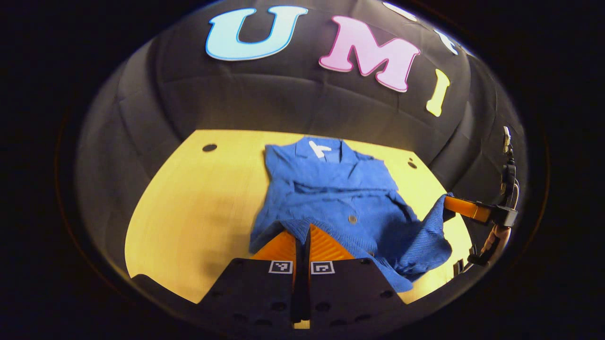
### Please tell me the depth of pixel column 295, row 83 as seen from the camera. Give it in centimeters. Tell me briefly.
Relative to the camera, pixel column 295, row 83 sits at a depth of 40.5 centimeters.

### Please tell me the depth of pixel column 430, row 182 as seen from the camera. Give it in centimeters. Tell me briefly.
Relative to the camera, pixel column 430, row 182 sits at a depth of 49.1 centimeters.

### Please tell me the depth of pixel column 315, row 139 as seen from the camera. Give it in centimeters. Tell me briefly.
Relative to the camera, pixel column 315, row 139 sits at a depth of 56.0 centimeters.

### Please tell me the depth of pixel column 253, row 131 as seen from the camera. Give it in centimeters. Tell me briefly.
Relative to the camera, pixel column 253, row 131 sits at a depth of 56.7 centimeters.

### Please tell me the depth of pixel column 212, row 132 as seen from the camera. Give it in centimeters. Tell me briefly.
Relative to the camera, pixel column 212, row 132 sits at a depth of 53.4 centimeters.

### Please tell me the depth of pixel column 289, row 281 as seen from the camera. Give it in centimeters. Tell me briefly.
Relative to the camera, pixel column 289, row 281 sits at a depth of 5.8 centimeters.

